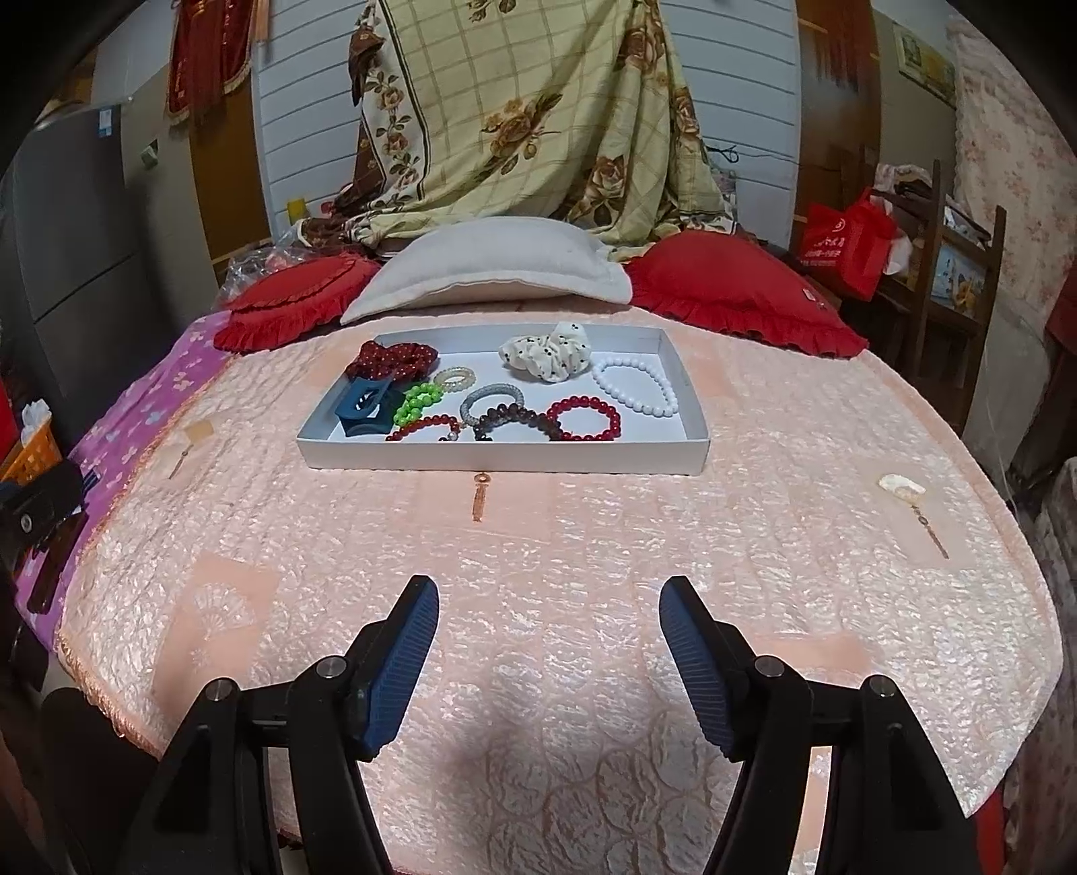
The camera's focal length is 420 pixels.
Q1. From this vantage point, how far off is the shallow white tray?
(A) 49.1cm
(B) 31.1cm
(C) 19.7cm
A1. B

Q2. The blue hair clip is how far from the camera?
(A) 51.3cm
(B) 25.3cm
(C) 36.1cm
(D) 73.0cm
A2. C

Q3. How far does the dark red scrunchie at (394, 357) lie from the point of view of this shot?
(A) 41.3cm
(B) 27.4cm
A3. A

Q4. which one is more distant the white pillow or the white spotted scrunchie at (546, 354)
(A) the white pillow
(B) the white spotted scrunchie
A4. A

